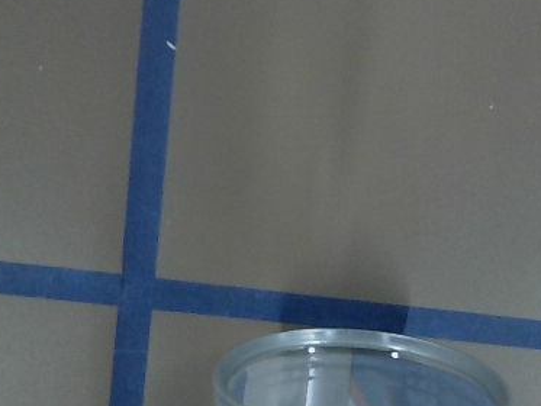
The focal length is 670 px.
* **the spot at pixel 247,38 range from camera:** 0.197 m
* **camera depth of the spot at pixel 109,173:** 0.200 m
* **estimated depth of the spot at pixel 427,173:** 0.204 m
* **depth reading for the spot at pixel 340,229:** 0.205 m
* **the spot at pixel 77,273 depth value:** 0.204 m
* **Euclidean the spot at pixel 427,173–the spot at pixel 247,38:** 0.067 m
